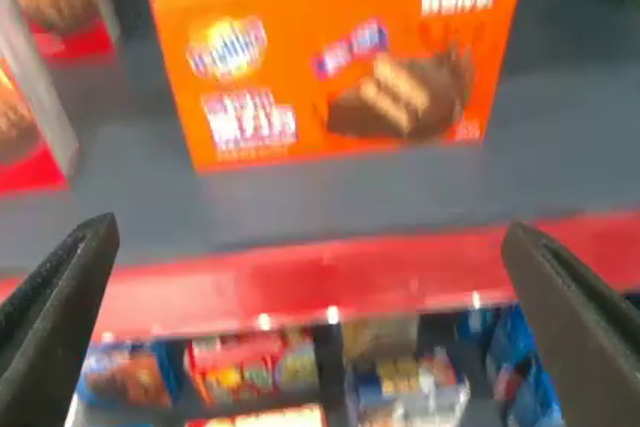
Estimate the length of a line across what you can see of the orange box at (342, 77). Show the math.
Real span ≈ 16.8 cm
Endpoints: (170, 77), (497, 77)
Span in pixels = 497 - 170 = 327 px
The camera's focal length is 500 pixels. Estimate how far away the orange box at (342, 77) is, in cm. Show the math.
Distance from the camera = focal length × real span / span in pixels = 500 × 16.8 / 327 = 25.7 cm
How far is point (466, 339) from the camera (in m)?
0.610
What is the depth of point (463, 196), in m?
0.259
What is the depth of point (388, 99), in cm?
26.4
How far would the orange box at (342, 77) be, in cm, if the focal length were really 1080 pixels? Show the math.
Distance from the camera = focal length × real span / span in pixels = 1080 × 16.8 / 327 = 55.5 cm
